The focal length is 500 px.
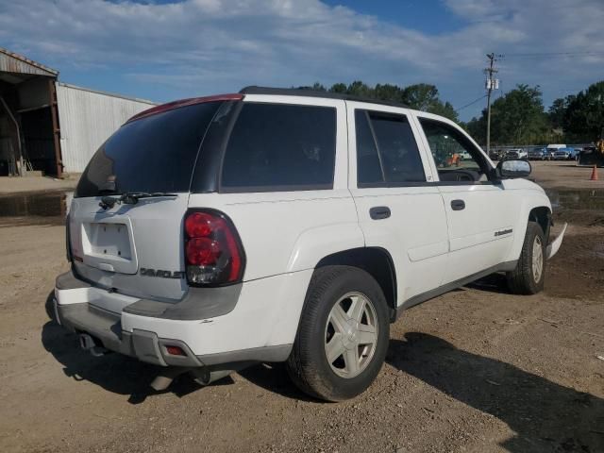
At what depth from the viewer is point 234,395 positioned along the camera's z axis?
3.29 meters

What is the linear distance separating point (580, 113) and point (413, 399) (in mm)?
74526

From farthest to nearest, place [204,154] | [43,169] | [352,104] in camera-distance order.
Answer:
[43,169]
[352,104]
[204,154]

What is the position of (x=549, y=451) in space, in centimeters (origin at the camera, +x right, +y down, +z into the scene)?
(128, 116, 258)

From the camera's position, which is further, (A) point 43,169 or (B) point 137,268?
(A) point 43,169

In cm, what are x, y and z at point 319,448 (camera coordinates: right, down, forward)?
(9, 119, 267)

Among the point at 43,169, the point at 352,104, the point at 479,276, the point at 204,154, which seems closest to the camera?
the point at 204,154

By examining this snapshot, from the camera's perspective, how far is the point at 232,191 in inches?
103

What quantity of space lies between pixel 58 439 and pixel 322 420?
1.51 m

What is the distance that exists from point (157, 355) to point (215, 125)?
124 cm

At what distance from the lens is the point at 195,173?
8.52ft

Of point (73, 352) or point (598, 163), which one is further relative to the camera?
point (598, 163)

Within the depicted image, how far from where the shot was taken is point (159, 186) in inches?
108

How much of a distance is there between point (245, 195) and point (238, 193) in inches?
1.6

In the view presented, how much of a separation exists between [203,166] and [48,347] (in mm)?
2600

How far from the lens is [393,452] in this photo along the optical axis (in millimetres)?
2627

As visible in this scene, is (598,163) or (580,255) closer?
(580,255)

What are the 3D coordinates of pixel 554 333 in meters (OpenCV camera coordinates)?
(2.15, 0.91, 4.25)

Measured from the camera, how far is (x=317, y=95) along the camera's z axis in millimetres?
3307

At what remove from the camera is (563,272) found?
6.47 meters

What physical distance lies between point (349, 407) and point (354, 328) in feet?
1.58

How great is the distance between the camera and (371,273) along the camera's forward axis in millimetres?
3451

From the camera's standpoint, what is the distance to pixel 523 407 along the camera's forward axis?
3.03 meters
